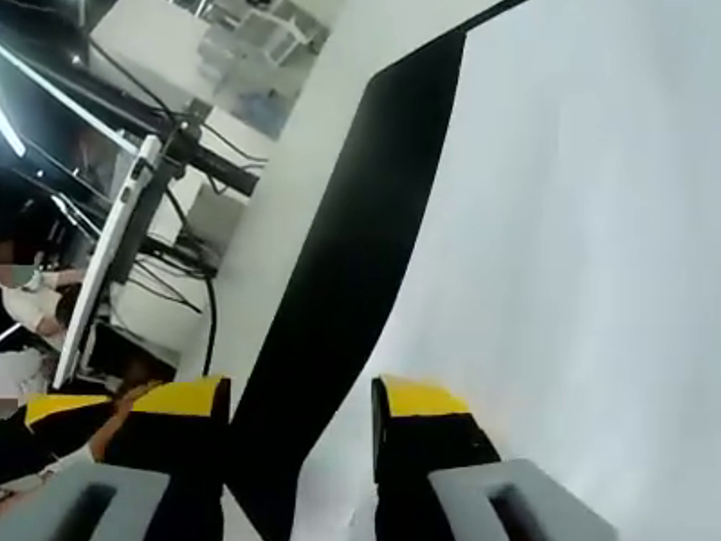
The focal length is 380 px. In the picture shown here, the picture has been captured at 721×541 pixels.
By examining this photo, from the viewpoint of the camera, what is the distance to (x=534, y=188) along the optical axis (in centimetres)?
12.6

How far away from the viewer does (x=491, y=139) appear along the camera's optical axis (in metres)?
0.154

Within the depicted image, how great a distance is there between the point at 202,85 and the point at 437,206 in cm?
418.0

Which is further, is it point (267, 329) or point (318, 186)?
point (318, 186)

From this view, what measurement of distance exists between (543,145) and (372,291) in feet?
0.328

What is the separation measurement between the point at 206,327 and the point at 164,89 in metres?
4.204

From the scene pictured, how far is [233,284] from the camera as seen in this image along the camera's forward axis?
1.117 ft

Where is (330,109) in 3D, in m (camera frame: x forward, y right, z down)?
(0.341, -0.025, -0.154)

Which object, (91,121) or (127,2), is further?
(127,2)

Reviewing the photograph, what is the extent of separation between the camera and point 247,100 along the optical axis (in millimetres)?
3507

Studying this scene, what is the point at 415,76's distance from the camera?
23.3 centimetres

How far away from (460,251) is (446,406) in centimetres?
6.6

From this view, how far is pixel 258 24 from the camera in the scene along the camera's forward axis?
2.478 meters

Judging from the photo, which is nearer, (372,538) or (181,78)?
(372,538)

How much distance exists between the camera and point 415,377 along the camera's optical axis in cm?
13.6

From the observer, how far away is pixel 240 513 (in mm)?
173

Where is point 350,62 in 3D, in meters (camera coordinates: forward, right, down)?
(0.356, -0.004, -0.216)
